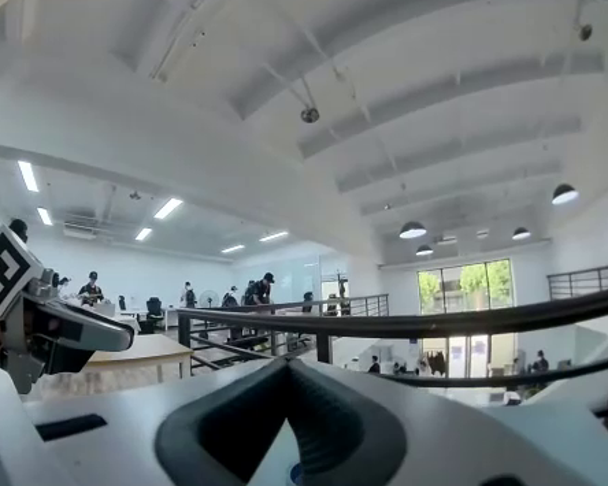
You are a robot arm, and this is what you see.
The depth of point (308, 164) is 3.96 m.
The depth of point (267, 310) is 2.53 m.
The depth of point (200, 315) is 1.37 m.
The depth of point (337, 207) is 4.71 m.
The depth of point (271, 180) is 3.05 m.
